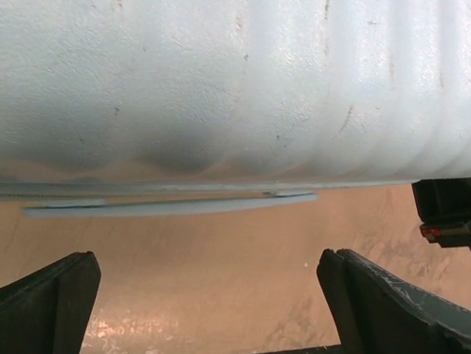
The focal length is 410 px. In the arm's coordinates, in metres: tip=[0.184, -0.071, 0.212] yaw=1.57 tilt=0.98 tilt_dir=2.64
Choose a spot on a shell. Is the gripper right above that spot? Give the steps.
Shell: at (206, 63)
Spot straight below the gripper: (70, 217)
Error right in the picture ≈ -0.028 m (as if seen from straight overhead; perspective puts the point's pixel right of the landing spot)
Error up in the picture ≈ 0.057 m
Picture right, in the arm's axes = (cos(yaw), sin(yaw)) = (cos(1.57), sin(1.57)) = (0.001, 1.000)
Picture up, in the arm's axes = (-sin(yaw), cos(yaw)) = (-1.000, 0.001)
Move = error right × picture right + error up × picture up = -0.028 × (0.001, 1.000) + 0.057 × (-1.000, 0.001) = (-0.057, -0.028) m
Goal = tip + move = (0.184, -0.071) + (-0.057, -0.028) = (0.127, -0.099) m
Length of the move = √((-0.057)² + (-0.028)²) = 0.064 m
Lined up (within 0.02 m)? 0.064 ≥ 0.02, so no
